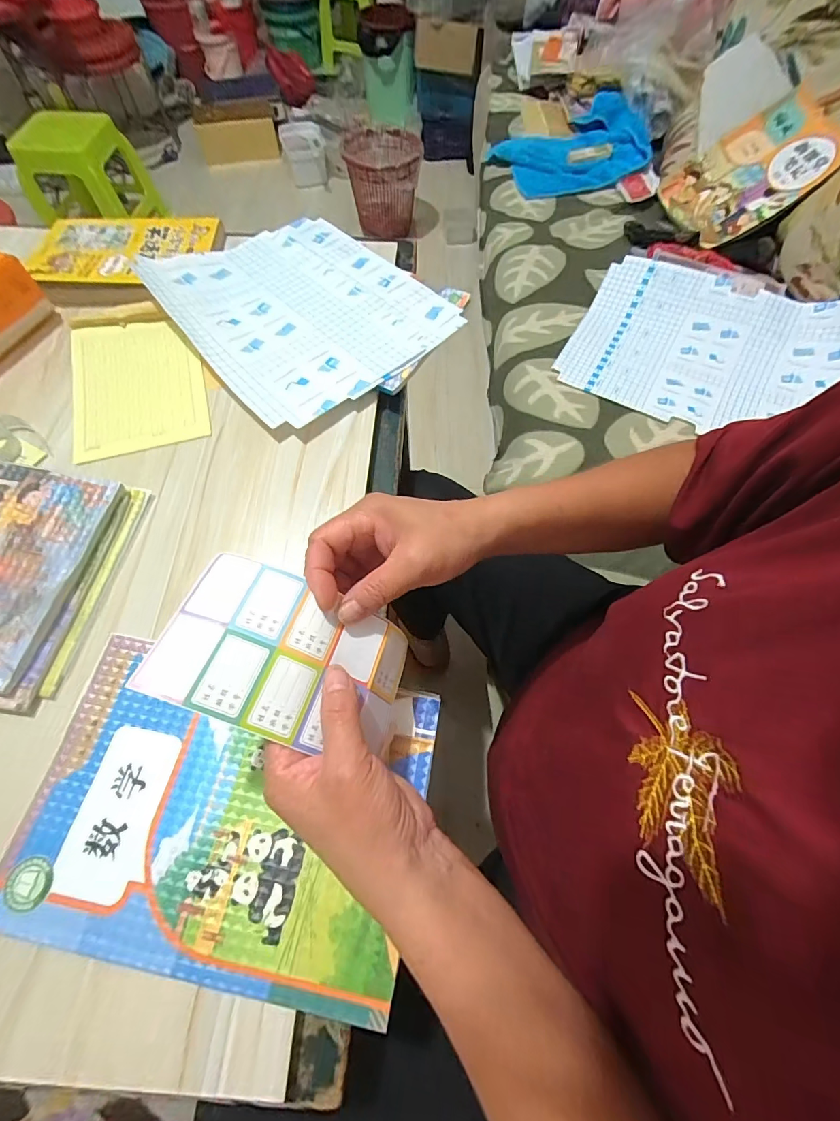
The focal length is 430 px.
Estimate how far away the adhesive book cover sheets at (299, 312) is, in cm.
48.6
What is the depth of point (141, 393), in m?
0.447
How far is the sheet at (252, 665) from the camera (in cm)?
25.0
